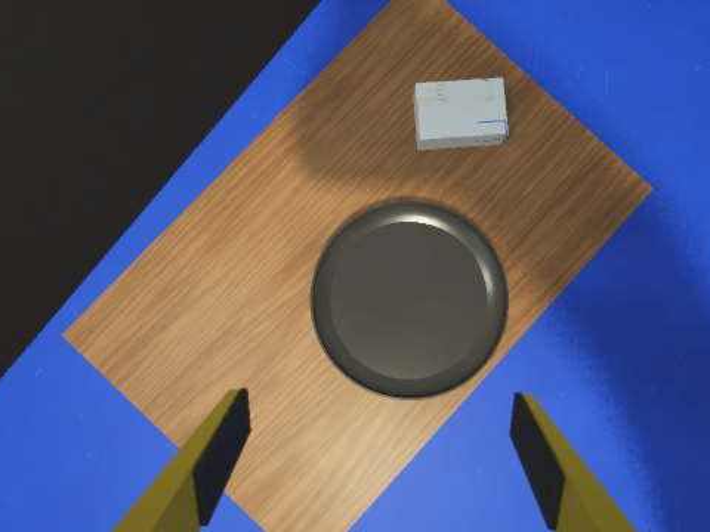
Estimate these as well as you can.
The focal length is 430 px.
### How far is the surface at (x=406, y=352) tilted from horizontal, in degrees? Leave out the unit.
0

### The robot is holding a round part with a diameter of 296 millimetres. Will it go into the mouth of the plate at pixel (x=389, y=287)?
no

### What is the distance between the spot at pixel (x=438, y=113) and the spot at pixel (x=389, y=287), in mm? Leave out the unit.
139

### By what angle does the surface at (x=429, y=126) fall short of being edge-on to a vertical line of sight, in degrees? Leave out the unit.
90

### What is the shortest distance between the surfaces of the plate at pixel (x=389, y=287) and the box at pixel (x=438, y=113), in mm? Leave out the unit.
45

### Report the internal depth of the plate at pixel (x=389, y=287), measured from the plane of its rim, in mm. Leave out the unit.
9

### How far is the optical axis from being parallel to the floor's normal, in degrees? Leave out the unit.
5

